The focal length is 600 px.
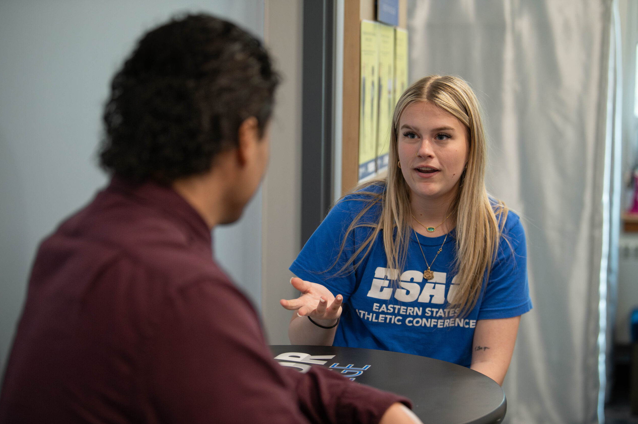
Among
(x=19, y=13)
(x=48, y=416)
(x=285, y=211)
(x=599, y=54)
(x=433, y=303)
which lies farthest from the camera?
(x=599, y=54)

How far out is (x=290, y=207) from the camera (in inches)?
94.1

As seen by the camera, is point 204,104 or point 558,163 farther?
point 558,163

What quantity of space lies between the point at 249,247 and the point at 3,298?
126 cm

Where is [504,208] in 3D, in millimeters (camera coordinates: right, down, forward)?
(549, -9, 1780)

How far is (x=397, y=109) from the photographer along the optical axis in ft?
5.79

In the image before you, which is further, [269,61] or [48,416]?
[269,61]

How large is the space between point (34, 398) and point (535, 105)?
2863 millimetres

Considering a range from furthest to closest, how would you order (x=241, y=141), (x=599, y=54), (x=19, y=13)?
(x=599, y=54) > (x=19, y=13) > (x=241, y=141)

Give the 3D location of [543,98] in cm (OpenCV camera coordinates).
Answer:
(111, -56, 299)

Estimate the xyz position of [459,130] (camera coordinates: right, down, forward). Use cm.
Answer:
(39, -23, 168)

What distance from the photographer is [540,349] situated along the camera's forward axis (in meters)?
3.10

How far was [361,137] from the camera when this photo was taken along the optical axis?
249 cm

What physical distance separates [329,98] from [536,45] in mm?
1275

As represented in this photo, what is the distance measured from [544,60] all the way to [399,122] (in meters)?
1.58

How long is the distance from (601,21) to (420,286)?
196cm

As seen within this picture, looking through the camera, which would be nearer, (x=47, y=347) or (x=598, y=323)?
(x=47, y=347)

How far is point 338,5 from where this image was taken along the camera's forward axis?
7.57ft

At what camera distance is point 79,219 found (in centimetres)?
64

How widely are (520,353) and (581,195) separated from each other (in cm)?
86

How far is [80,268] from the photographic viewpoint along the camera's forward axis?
57 centimetres

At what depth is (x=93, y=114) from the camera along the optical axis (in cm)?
135

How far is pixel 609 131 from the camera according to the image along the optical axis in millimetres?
3015
